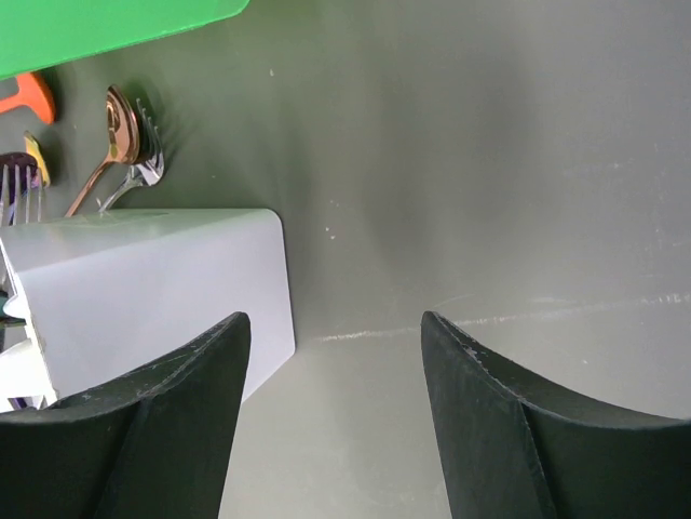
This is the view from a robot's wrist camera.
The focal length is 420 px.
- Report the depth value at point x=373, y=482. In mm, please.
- 260 mm
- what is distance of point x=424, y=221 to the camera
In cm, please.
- 20.1 cm
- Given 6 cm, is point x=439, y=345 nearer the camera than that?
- No
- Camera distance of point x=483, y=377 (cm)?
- 8.8 cm
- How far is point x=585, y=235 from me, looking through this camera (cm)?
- 17.4 cm
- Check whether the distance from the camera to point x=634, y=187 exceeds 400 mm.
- No
